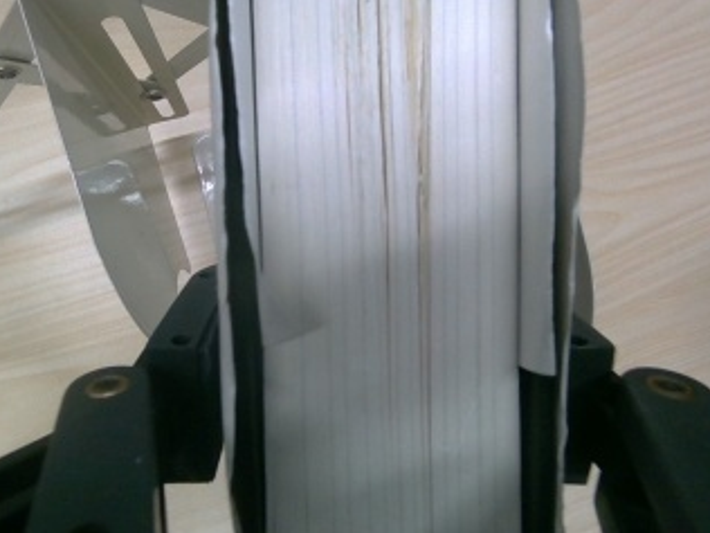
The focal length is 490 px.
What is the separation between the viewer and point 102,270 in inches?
9.71

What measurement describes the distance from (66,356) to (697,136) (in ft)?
1.301

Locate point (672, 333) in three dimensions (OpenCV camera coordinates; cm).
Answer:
(19.6, 4.2, 32.0)

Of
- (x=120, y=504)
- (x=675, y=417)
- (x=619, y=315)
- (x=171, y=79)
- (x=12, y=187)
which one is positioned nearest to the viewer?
(x=120, y=504)

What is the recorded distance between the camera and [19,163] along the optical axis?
0.239 meters

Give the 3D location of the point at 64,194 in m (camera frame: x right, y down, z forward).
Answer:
(-0.154, -0.038, 0.244)

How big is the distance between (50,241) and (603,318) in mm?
320

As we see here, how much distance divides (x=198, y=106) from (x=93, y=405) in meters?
0.231

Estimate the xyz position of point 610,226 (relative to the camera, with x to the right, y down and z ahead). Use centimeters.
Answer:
(15.4, -2.5, 31.2)

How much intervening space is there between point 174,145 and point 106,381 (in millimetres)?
216

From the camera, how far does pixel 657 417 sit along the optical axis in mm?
67

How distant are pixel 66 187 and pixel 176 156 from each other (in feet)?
0.197

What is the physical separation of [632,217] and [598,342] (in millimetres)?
270

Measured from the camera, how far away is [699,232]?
0.326 metres

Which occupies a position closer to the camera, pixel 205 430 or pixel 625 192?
pixel 205 430

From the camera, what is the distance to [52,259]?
9.49 inches

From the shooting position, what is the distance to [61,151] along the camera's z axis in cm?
24.4

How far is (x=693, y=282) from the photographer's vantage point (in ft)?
1.063

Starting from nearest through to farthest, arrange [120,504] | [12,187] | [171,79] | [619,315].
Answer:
1. [120,504]
2. [171,79]
3. [12,187]
4. [619,315]

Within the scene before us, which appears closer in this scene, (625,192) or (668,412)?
(668,412)

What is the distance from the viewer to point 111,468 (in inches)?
2.03

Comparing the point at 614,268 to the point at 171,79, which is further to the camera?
the point at 614,268

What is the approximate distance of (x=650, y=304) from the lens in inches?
12.48
